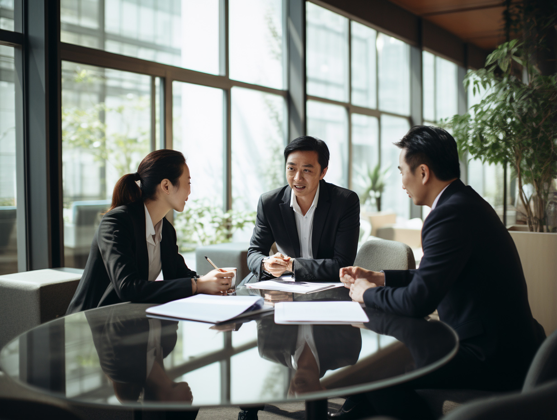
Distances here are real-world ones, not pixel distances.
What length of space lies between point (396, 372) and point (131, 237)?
1.18 m

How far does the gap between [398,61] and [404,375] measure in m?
7.83

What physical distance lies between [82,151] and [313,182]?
86.5 inches

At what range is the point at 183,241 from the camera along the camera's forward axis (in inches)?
186

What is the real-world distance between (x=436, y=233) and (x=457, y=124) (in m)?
2.68

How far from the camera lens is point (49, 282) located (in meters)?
2.55

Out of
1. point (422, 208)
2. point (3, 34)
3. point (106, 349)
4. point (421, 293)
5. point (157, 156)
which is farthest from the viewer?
point (422, 208)

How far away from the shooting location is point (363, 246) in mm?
2404

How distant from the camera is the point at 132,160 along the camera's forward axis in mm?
4172

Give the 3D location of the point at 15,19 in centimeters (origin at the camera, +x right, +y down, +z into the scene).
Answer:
(-182, -132, 330)

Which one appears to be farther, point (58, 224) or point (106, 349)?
point (58, 224)

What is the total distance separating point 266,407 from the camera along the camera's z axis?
2.40 metres

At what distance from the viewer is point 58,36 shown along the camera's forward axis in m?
3.34

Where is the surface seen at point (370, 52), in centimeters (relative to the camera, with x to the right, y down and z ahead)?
(143, -243, 740)

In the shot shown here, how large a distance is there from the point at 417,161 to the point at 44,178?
2.63 metres

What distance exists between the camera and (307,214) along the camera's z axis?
254 cm

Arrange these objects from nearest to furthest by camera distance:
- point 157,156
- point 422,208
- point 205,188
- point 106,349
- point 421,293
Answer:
point 106,349, point 421,293, point 157,156, point 205,188, point 422,208

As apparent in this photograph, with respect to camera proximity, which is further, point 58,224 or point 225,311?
point 58,224

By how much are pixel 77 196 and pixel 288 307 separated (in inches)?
110

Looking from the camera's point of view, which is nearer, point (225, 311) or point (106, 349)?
point (106, 349)

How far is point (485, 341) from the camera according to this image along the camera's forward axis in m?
1.41

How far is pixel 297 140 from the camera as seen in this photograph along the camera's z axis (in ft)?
8.27

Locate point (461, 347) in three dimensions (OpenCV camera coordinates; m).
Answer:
(0.55, 0.41, 1.43)
